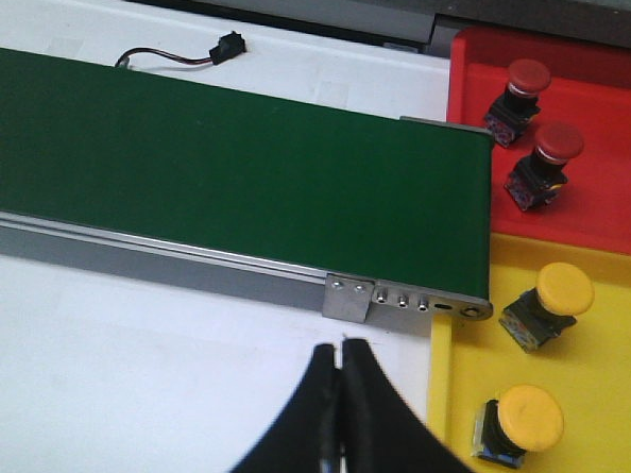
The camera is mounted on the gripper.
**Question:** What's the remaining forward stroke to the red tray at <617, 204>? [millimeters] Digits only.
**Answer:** 367

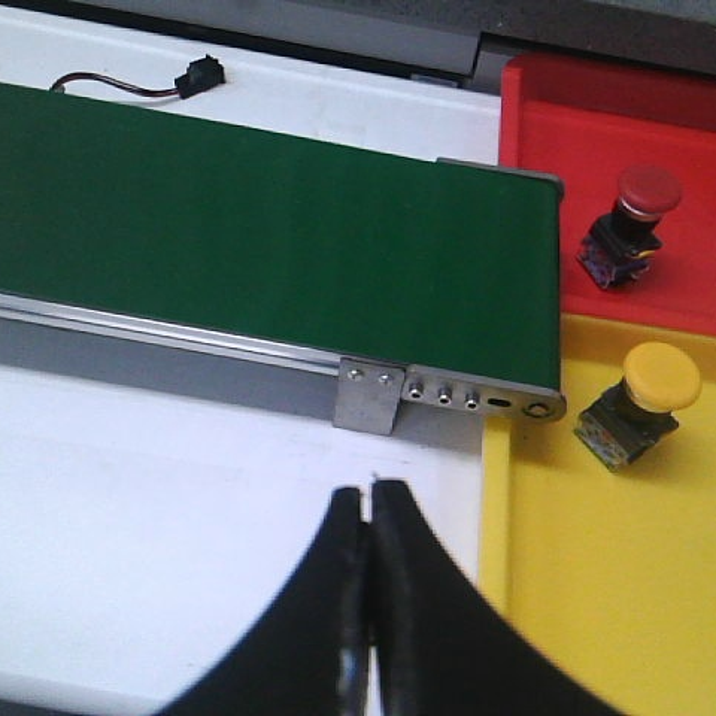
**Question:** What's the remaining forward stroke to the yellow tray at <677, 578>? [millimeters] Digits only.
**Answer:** 218

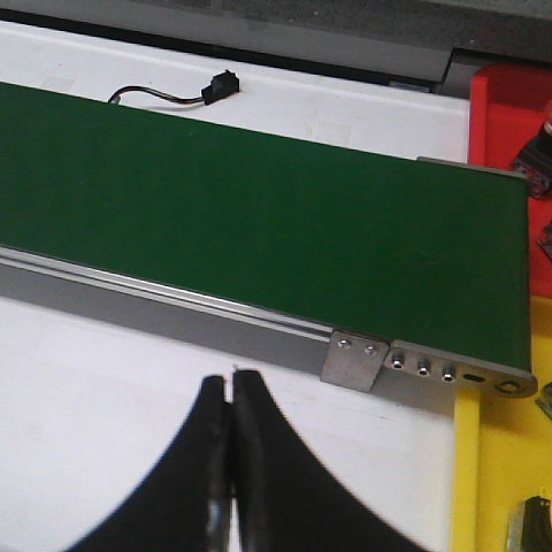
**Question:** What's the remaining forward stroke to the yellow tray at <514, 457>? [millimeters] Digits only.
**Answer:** 193

